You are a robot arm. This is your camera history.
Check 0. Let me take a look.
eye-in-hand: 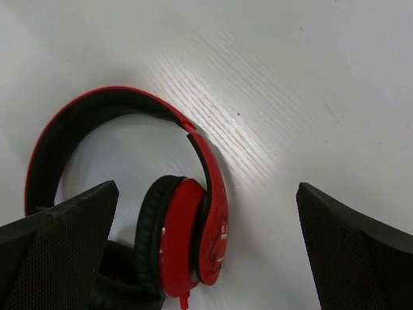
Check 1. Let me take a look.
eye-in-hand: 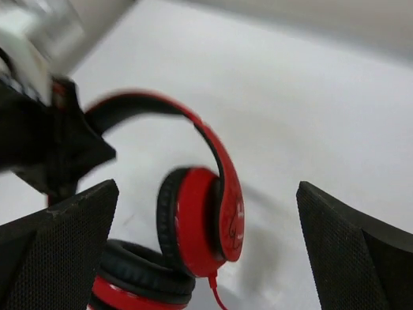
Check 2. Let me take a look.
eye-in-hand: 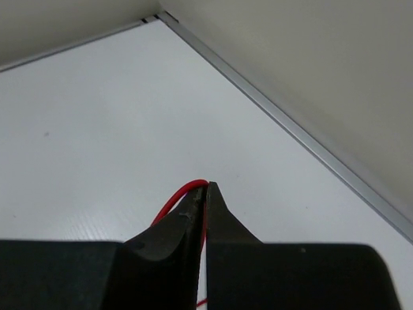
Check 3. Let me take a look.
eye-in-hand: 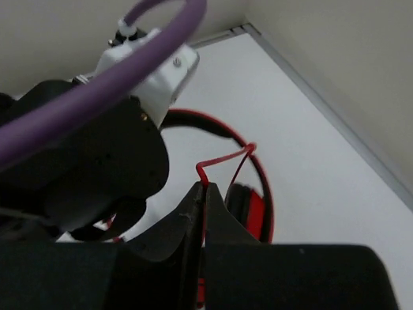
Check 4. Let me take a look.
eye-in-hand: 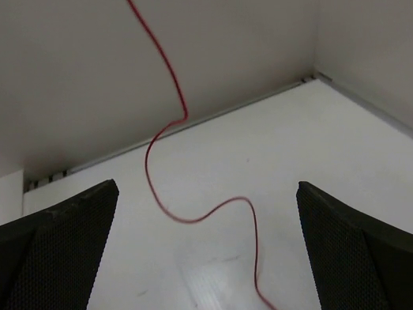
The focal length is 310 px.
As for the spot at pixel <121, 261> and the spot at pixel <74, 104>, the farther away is the spot at pixel <74, 104>.
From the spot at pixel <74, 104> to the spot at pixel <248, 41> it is 15.1 inches.
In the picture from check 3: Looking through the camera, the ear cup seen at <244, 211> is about 11.5 inches away.
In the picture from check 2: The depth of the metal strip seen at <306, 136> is 18.2 inches.
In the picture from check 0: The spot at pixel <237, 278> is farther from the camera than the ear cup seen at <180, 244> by 2.5 inches.
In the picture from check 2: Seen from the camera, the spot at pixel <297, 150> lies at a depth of 17.5 inches.
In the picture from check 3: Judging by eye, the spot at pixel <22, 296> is 1.2 inches from the camera.
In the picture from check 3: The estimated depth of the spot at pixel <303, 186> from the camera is 20.6 inches.
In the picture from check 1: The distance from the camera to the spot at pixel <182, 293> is 10.2 inches.
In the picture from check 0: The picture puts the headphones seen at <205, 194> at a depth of 9.1 inches.
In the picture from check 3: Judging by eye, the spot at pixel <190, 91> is 23.7 inches from the camera.
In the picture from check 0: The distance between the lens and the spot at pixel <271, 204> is 10.6 inches.
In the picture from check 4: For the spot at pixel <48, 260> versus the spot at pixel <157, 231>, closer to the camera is the spot at pixel <48, 260>.
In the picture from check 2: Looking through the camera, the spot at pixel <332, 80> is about 15.6 inches away.
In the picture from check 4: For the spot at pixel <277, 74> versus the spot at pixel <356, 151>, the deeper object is the spot at pixel <277, 74>.
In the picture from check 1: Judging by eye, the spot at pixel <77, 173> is 11.3 inches from the camera.
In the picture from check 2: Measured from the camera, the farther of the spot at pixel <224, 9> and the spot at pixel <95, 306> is the spot at pixel <224, 9>.
